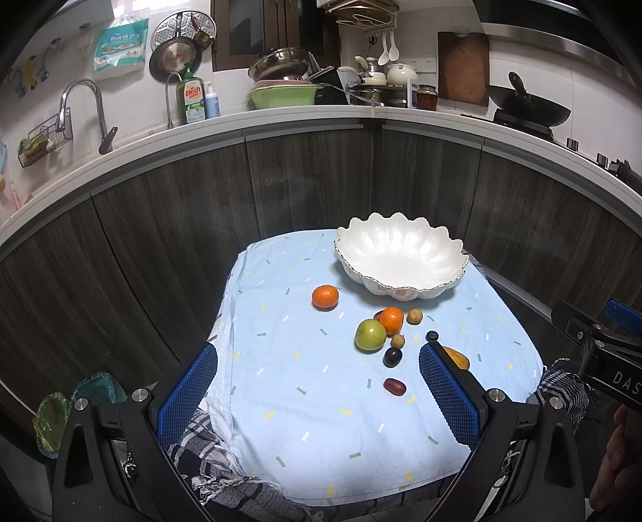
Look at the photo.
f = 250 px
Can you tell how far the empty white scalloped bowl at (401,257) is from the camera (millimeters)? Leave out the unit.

549

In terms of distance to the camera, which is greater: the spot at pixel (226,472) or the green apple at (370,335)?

green apple at (370,335)

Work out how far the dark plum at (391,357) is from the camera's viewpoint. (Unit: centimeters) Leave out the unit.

33.0

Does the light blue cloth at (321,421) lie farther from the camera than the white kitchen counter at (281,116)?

no

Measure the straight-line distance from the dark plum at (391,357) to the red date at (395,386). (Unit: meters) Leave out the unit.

0.045

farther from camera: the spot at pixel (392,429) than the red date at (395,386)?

no

